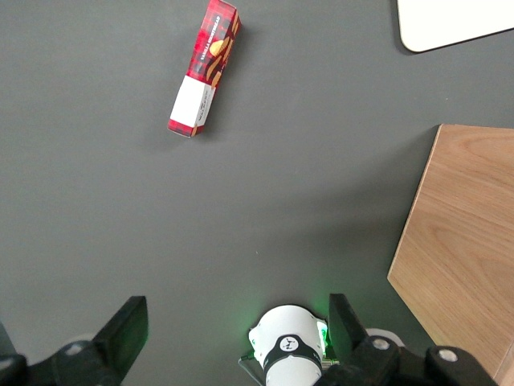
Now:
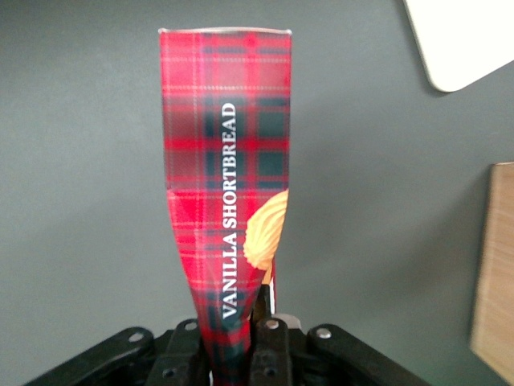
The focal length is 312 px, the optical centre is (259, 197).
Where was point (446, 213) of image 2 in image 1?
[391, 154]
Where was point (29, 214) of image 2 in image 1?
[82, 57]
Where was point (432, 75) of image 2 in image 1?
[404, 33]
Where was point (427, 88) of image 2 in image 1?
[398, 43]
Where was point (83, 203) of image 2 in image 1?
[121, 59]
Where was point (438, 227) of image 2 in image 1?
[382, 163]
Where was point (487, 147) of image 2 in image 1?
[438, 108]
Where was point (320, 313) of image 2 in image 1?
[271, 204]
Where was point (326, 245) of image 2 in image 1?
[289, 149]
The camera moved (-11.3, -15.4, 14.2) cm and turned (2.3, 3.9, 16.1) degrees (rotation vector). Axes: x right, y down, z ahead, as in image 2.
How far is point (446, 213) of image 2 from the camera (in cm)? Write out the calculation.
In image 1: (391, 154)
Lens distortion: small
With the camera's turn undone = (391, 154) rotated by (-2.3, -3.9, -16.1) degrees = (351, 137)
Shift in x = 351 - 446 = -95 px
Pixels from centre = 351 - 259 = 92 px
Depth = (focal length · move right - pixels from centre · move ahead) / shift = (312 · (-11.3) - 92 · 14.2) / (-95) = (-3525.6 - 1306.4) / (-95) = -4832 / (-95) = 50.9 cm
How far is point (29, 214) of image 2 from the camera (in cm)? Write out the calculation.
In image 1: (82, 57)
Lens distortion: small
With the camera's turn undone = (82, 57) rotated by (-2.3, -3.9, -16.1) degrees = (24, 124)
Shift in y = 124 - 214 = -90 px
Pixels from centre = 124 - 197 = -73 px
Depth = (focal length · move down - pixels from centre · move ahead) / shift = (312 · (-15.4) - (-73) · 14.2) / (-90) = (-4804.8 - (-1036.6)) / (-90) = -3768.2 / (-90) = 41.9 cm
